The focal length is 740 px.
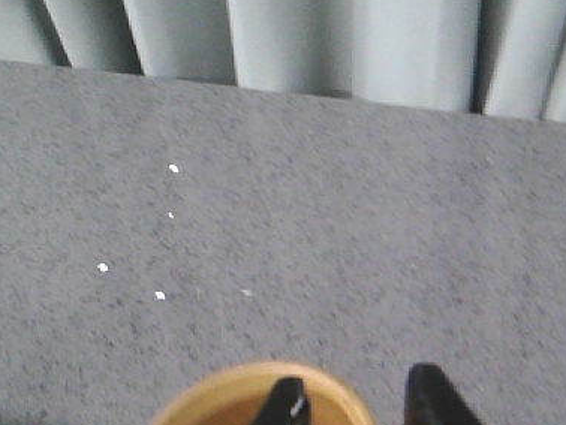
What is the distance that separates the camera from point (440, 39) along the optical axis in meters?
0.511

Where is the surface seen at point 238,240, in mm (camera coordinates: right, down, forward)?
(-28, 18, 479)

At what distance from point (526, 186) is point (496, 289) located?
93 millimetres

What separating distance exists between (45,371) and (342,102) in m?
0.288

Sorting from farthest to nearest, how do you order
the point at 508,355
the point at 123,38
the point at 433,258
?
the point at 123,38 > the point at 433,258 > the point at 508,355

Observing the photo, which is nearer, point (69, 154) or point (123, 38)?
point (69, 154)

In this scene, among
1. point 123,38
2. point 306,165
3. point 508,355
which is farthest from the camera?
point 123,38

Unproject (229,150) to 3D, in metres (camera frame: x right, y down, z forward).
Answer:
(-0.038, -0.045, 0.542)

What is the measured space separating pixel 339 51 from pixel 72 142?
0.699 ft

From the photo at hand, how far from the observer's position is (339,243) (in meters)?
0.468

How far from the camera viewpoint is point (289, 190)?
0.507 metres

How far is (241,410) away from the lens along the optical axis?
26.7 cm

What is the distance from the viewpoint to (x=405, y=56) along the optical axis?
1.764 ft

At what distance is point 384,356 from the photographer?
40.4 cm

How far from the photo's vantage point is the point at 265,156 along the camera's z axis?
1.753 ft

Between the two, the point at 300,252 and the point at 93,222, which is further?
the point at 93,222

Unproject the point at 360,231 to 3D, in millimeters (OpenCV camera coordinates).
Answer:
(50, 12, 474)

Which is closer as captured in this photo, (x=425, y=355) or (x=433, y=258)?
(x=425, y=355)

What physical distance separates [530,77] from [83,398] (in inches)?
14.14

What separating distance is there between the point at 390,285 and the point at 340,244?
0.149 ft

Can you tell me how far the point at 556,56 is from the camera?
50.3 cm

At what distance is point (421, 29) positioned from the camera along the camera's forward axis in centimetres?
51.3

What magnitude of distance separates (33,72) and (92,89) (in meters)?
0.059
